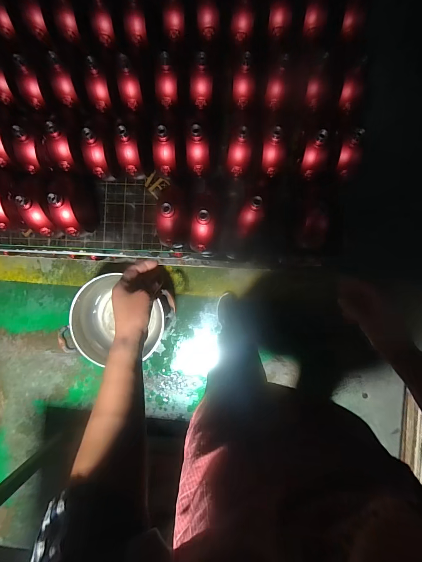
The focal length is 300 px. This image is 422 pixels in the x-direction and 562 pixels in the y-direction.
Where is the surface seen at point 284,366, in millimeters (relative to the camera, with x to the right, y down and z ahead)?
(296, 344, 1220)

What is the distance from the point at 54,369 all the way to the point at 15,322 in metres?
0.266

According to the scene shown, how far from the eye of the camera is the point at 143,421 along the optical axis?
1.292 feet

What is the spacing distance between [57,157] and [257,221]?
0.525 metres

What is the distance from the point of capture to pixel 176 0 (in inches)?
25.79

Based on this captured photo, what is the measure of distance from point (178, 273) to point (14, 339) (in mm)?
743

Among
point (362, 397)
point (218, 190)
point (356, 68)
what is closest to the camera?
point (356, 68)

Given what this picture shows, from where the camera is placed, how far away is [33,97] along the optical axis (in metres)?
0.696

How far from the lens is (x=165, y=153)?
676 mm

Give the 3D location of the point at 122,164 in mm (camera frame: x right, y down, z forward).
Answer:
(-201, -266, 688)

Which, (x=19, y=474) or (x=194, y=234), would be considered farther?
(x=19, y=474)

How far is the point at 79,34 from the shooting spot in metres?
0.697

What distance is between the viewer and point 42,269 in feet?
4.160

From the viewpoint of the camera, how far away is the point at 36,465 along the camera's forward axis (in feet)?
3.216

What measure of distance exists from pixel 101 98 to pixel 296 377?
44.87 inches

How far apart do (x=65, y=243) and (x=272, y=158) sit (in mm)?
573

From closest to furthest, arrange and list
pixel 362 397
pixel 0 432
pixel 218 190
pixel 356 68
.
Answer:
pixel 356 68, pixel 218 190, pixel 362 397, pixel 0 432

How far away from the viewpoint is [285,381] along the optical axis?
1207mm

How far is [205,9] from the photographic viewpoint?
66.2 cm

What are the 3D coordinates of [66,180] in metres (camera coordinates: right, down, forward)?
(-0.332, -0.230, 0.695)

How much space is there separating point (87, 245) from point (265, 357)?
797 millimetres

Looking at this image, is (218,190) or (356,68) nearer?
(356,68)
